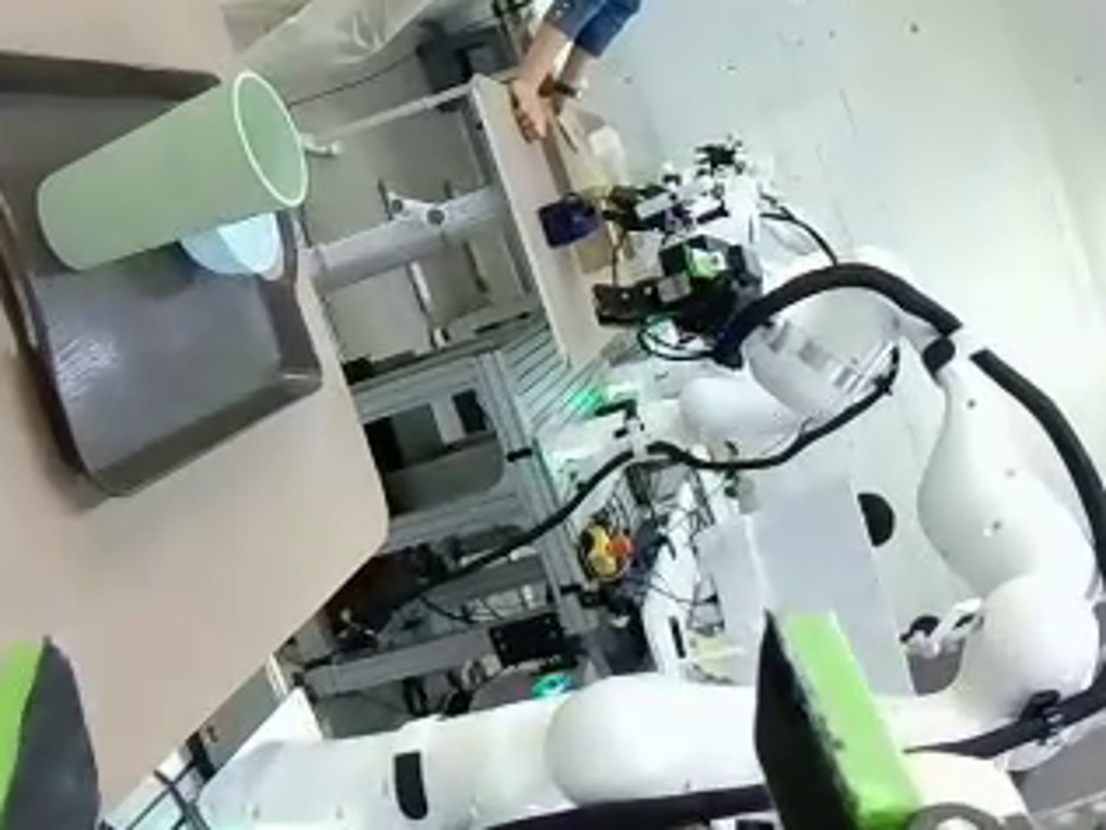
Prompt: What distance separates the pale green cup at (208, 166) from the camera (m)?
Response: Maybe 0.727 m.

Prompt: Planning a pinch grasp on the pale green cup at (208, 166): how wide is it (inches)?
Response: Looks like 2.7 in.

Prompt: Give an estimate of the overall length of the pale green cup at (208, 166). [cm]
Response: Somewhere around 17.2 cm.

